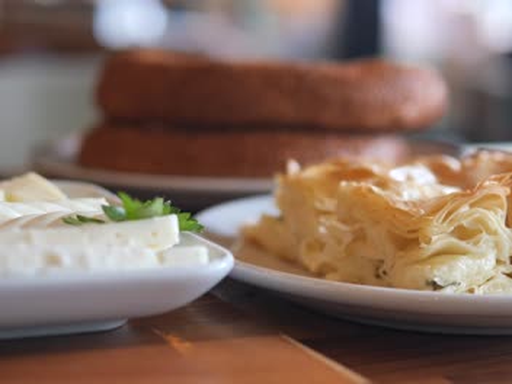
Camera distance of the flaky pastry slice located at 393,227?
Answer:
53.3 centimetres, roughly.
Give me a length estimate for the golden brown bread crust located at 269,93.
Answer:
It's 18.1 centimetres long.
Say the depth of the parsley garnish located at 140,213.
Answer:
Its depth is about 46.9 centimetres.
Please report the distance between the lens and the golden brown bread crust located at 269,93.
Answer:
The camera is 85.4 centimetres from the golden brown bread crust located at 269,93.
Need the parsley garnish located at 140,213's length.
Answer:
I'd say 4.0 centimetres.
